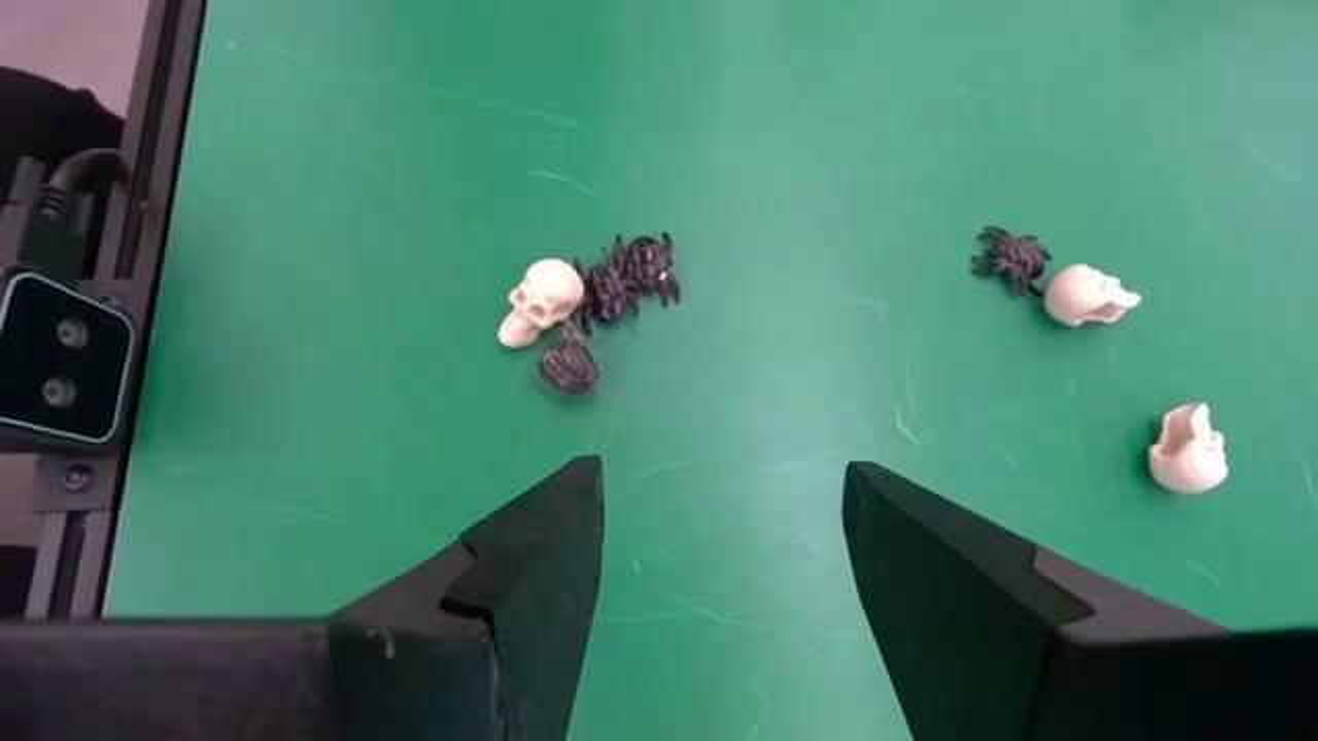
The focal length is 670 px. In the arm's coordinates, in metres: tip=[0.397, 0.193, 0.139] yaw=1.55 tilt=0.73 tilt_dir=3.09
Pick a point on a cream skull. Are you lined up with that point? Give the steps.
Cream skull: at (542, 303)
Spot straight below the gripper: (690, 562)
Gap right in the picture ≈ -0.052 m
Gap up in the picture ≈ 0.083 m
Picture right, in the arm's axes = (cos(yaw), sin(yaw)) = (cos(1.55), sin(1.55)) = (0.021, 1.000)
Picture up, in the arm's axes = (-sin(yaw), cos(yaw)) = (-1.000, 0.021)
Move = gap right * picture right + gap up * picture up = -0.052 * (0.021, 1.000) + 0.083 * (-1.000, 0.021) = (-0.084, -0.050) m
Goal = tip + move = (0.397, 0.193) + (-0.084, -0.050) = (0.313, 0.143) m
Distance to move = sqrt((-0.084)^2 + (-0.050)^2) = 0.098 m
Lined up (within 0.02 m)? 0.098 >= 0.02, so no
